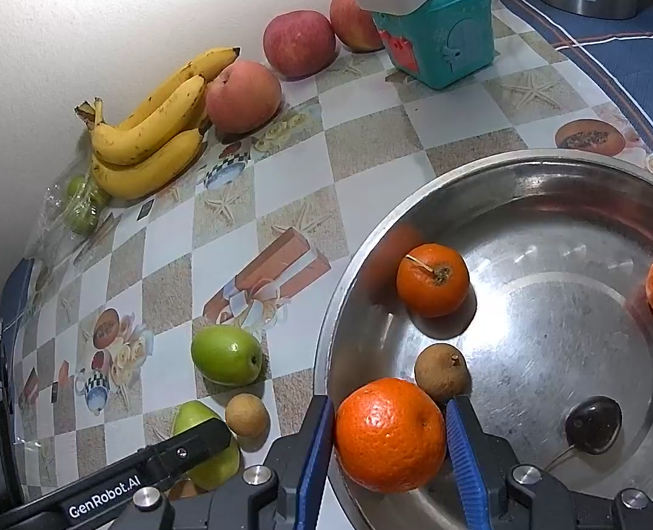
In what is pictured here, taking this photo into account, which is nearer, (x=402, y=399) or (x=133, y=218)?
(x=402, y=399)

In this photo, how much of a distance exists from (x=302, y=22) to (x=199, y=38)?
0.147 m

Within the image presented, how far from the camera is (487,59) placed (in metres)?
0.255

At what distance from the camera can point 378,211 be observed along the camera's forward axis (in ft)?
0.771

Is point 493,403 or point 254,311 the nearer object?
point 493,403

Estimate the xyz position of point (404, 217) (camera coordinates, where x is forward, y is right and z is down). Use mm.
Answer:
(189, 40, -25)

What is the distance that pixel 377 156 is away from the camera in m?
0.257

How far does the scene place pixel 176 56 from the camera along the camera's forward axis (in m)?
0.385

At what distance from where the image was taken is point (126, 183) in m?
0.369

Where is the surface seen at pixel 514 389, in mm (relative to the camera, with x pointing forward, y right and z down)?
(158, 92, 60)

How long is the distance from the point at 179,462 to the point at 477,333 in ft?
0.546

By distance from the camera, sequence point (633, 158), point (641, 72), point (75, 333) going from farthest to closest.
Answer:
point (75, 333) > point (641, 72) > point (633, 158)

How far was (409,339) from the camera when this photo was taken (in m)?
0.191

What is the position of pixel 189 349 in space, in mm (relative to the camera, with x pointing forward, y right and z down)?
(260, -104, 60)

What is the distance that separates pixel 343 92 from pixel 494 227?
199 mm

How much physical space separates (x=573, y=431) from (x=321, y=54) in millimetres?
372

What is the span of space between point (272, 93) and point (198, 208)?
12.4cm

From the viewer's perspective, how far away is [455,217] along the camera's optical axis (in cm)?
19.2

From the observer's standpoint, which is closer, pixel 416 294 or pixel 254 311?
pixel 416 294

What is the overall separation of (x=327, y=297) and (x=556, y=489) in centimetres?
17.7

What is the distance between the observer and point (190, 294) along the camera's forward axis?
28.2cm

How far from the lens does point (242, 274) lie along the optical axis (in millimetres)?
265

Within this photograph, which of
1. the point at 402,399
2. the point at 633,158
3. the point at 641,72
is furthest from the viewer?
the point at 641,72
